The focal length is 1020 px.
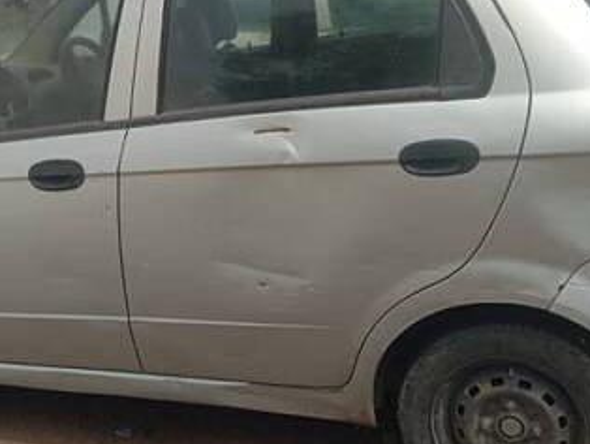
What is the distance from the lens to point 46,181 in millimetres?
3158

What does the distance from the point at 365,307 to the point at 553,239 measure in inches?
22.1

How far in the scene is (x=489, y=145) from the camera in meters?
2.77

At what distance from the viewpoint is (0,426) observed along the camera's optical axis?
3855 millimetres

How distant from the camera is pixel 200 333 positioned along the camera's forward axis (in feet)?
10.5

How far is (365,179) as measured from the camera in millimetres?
2865

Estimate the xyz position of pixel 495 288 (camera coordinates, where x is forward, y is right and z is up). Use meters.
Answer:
(2.86, 0.55, -0.18)

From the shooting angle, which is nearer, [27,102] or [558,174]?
[558,174]

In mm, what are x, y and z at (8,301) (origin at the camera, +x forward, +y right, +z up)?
(3362, -963, -269)

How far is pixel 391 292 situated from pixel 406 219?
0.23 meters

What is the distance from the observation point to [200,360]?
10.6 feet

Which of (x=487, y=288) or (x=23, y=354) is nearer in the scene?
(x=487, y=288)

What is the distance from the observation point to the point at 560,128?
107 inches

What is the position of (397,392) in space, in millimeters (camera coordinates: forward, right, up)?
(3260, 320, -536)

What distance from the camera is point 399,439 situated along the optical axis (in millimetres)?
3575

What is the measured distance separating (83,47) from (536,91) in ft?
4.69

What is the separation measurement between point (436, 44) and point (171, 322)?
3.86ft

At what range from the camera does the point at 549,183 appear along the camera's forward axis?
9.06ft

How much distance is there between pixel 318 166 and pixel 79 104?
2.74 ft

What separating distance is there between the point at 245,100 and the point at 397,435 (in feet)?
4.37
